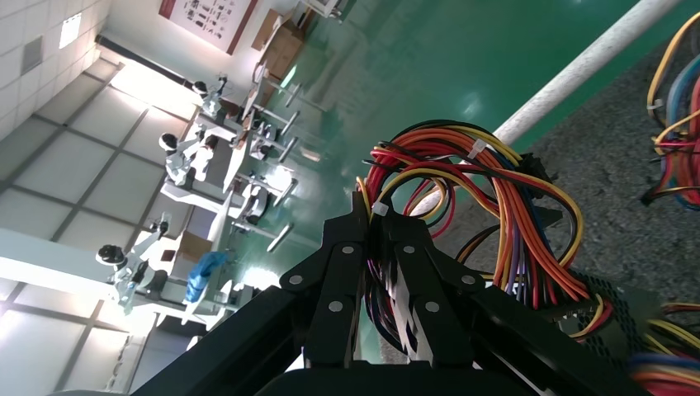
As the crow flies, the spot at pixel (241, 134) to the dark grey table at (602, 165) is 4.78 m.
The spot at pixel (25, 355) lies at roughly 4.17 m from the camera.
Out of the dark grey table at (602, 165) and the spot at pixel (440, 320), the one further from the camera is the dark grey table at (602, 165).
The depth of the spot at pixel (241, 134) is 4.78 m.
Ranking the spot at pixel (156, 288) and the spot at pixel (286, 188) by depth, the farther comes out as the spot at pixel (286, 188).
